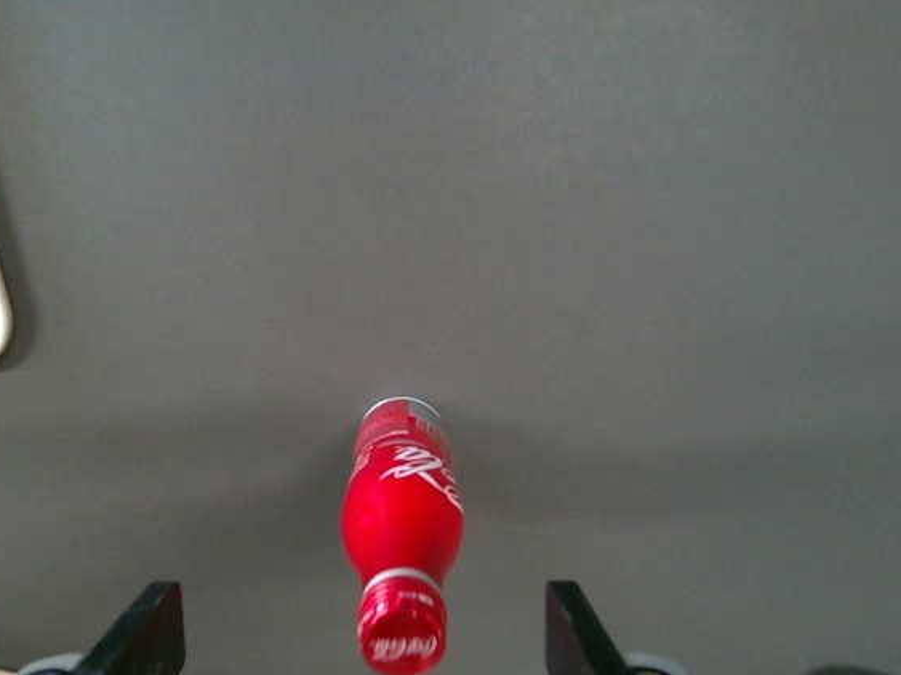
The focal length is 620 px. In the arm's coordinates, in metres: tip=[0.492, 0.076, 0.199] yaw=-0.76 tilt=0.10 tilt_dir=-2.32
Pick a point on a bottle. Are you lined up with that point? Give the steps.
Bottle: pixel (400, 517)
Spot straight below the gripper: (371, 464)
Error right in the picture ≈ 0.011 m
Error up in the picture ≈ -0.007 m
Picture right, in the arm's axes = (cos(yaw), sin(yaw)) = (cos(-0.76), sin(-0.76)) = (0.725, -0.689)
Picture up, in the arm's axes = (-sin(yaw), cos(yaw)) = (0.689, 0.725)
Move = error right × picture right + error up × picture up = 0.011 × (0.725, -0.689) + (-0.007) × (0.689, 0.725) = (0.003, -0.013) m
Target = tip + move = (0.492, 0.076) + (0.003, -0.013) = (0.495, 0.063) m
Distance to move = √(0.003² + (-0.013)²) = 0.013 m
Lined up (within 0.02 m)? 0.013 < 0.02, so yes
